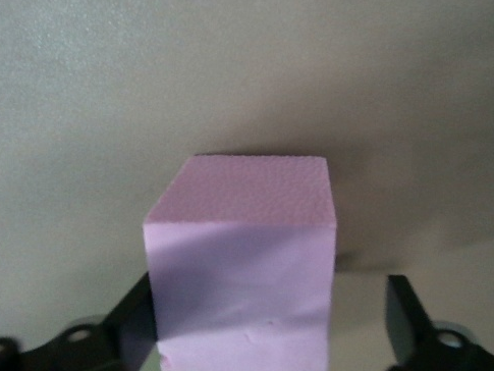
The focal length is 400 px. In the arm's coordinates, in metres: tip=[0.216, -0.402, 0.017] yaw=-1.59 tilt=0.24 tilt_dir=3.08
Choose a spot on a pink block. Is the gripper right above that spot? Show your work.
Pink block: pixel (240, 228)
Where the gripper would land: (276, 296)
Error right in the picture ~ -0.007 m
Error up in the picture ~ 0.050 m
Picture right, in the arm's axes = (cos(yaw), sin(yaw)) = (cos(-1.59), sin(-1.59)) = (-0.019, -1.000)
Picture up, in the arm's axes = (-sin(yaw), cos(yaw)) = (1.000, -0.019)
Move = error right * picture right + error up * picture up = -0.007 * (-0.019, -1.000) + 0.050 * (1.000, -0.019) = (0.050, 0.006) m
Target = tip + move = (0.216, -0.402) + (0.050, 0.006) = (0.266, -0.396) m
Distance to move = sqrt(0.050**2 + 0.006**2) = 0.050 m
Lined up (within 0.02 m)? 0.050 >= 0.02, so no
